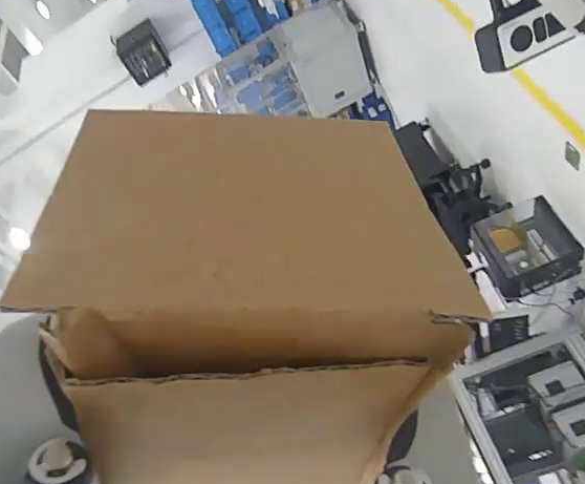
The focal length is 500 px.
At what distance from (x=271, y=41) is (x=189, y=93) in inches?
84.83

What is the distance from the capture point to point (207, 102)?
760.4 cm

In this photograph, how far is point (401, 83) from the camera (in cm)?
555.8

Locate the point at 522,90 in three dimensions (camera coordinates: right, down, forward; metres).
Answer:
(1.210, -0.780, 3.001)

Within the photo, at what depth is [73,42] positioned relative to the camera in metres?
7.751

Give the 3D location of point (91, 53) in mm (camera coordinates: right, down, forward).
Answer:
(-2952, -2765, 7774)

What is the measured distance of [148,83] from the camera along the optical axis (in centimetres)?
774.7

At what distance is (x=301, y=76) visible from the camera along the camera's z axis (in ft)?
21.083

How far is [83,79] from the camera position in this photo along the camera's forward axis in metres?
7.860

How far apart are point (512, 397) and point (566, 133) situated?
2.203m

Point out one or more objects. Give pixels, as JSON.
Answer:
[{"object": "carton", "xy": [226, 294]}]

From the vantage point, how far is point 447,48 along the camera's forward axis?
3856mm

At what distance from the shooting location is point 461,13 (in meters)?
3.352
